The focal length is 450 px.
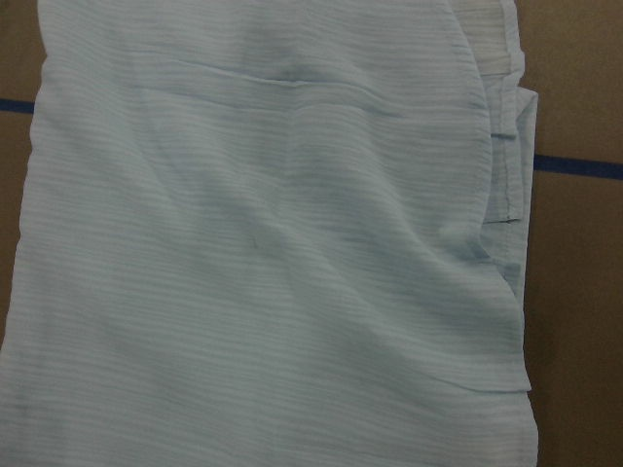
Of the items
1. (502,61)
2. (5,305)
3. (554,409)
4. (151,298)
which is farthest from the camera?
(5,305)

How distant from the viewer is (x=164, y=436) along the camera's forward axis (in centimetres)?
30.2

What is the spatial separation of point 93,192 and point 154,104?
0.078 metres

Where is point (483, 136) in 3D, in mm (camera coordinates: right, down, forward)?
(108, -60, 285)

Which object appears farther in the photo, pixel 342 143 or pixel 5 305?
pixel 5 305

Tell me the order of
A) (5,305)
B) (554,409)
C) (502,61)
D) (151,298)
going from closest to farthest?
1. (554,409)
2. (502,61)
3. (151,298)
4. (5,305)

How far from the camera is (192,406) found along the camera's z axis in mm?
300

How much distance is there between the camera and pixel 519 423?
0.264m

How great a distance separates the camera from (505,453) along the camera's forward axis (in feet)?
0.865

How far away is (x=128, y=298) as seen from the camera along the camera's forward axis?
320 mm

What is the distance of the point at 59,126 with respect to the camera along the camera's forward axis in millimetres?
339

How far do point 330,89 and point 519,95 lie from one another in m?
0.122

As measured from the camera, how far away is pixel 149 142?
0.326 metres

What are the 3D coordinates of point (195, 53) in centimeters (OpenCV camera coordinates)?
(-8.7, -13.1, 33.2)

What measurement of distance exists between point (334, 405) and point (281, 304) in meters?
0.072

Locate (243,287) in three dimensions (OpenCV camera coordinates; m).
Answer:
(-0.046, 0.037, 0.303)

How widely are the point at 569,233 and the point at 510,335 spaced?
7.1 cm

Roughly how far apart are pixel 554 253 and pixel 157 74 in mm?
300

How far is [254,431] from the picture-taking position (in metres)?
0.290

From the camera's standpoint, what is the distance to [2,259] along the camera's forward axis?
34.5 centimetres

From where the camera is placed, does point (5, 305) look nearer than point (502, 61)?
No

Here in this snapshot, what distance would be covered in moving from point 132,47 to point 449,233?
10.72 inches

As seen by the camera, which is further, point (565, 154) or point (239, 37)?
point (239, 37)
